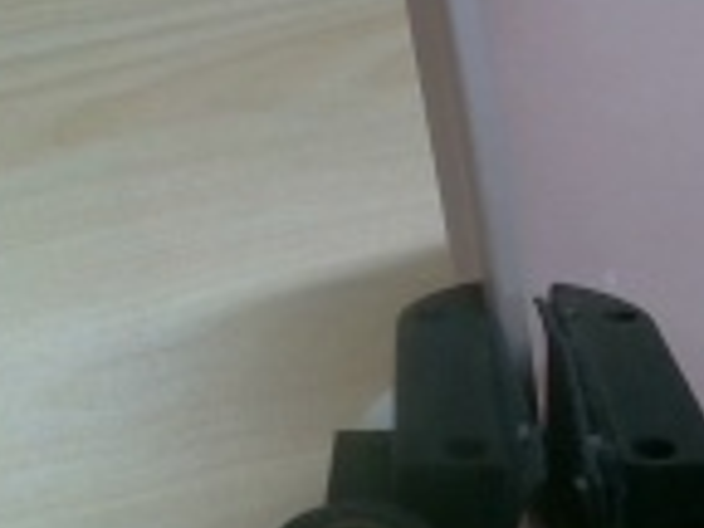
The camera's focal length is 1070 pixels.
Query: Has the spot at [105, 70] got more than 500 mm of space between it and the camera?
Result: No
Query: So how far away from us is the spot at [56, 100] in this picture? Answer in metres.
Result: 0.262 m
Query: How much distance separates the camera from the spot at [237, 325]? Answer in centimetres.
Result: 25.8 cm
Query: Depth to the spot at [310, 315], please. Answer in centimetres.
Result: 26.2 cm
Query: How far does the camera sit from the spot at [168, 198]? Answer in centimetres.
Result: 26.2 cm
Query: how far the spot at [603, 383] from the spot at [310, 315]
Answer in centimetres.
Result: 17.8 cm
